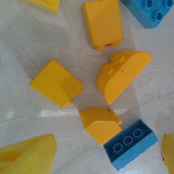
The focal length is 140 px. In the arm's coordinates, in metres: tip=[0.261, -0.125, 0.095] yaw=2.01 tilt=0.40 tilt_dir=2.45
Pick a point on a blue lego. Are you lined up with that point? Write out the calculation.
Blue lego: pixel (133, 143)
Going straight down, the gripper lands at: (83, 100)
Error right in the image ~ 0.056 m
Error up in the image ~ -0.058 m
Image right, in the arm's axes = (cos(yaw), sin(yaw)) = (cos(2.01), sin(2.01)) = (-0.425, 0.905)
Image up, in the arm's axes = (-sin(yaw), cos(yaw)) = (-0.905, -0.425)
Move = error right * image right + error up * image up = 0.056 * (-0.425, 0.905) + (-0.058) * (-0.905, -0.425) = (0.029, 0.075) m
Target = tip + move = (0.261, -0.125) + (0.029, 0.075) = (0.290, -0.050) m
Distance to move = sqrt(0.029**2 + 0.075**2) = 0.080 m
Lined up (within 0.02 m)? 0.080 >= 0.02, so no
